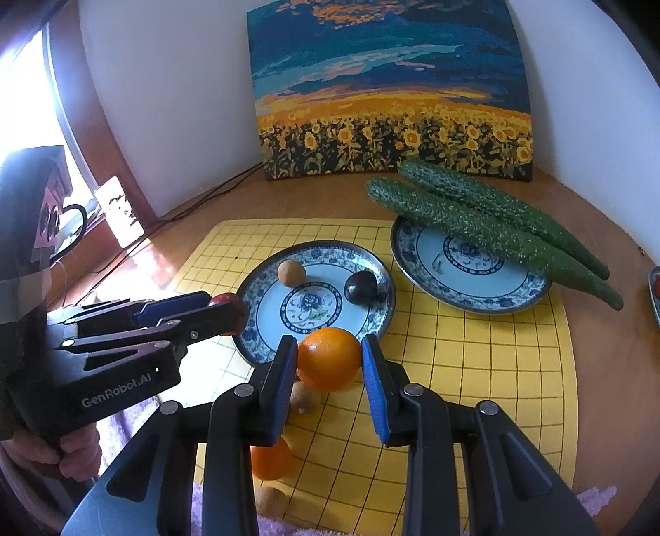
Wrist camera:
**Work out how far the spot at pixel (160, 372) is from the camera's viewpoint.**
About 8.1cm from the camera.

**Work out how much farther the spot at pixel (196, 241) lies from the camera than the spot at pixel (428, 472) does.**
About 32.0cm further away.

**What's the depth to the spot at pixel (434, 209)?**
21.7cm, roughly.

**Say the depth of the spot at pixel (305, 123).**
It's 38.0cm away.

